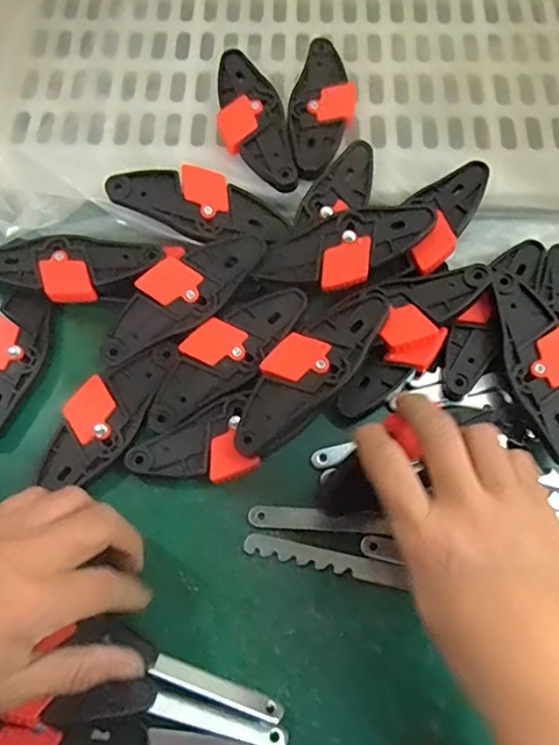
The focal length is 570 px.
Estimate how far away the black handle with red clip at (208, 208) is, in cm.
39.4
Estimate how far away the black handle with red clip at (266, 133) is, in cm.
42.0
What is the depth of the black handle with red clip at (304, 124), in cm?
42.3
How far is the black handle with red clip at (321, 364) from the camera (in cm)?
35.6
